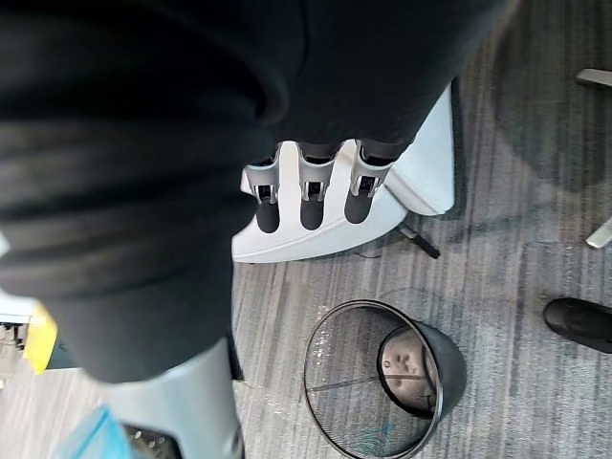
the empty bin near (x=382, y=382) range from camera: 0.626 meters
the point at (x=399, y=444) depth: 0.598 meters
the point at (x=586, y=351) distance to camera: 0.453 meters
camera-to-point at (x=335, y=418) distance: 0.704 meters
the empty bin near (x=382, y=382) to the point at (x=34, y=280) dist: 0.690 meters
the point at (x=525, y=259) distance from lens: 0.530 meters
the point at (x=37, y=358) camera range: 1.011 meters
